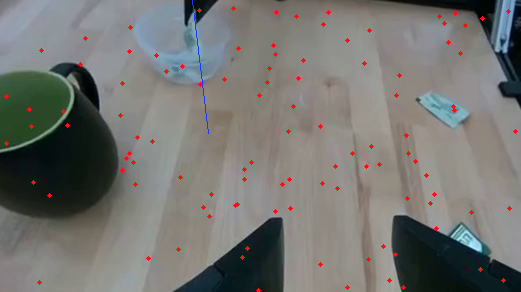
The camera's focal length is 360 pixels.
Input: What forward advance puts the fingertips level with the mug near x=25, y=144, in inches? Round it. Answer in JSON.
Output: {"answer_in": 5}
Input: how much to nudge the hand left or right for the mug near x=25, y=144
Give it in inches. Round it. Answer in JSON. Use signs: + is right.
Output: {"right_in": -8}
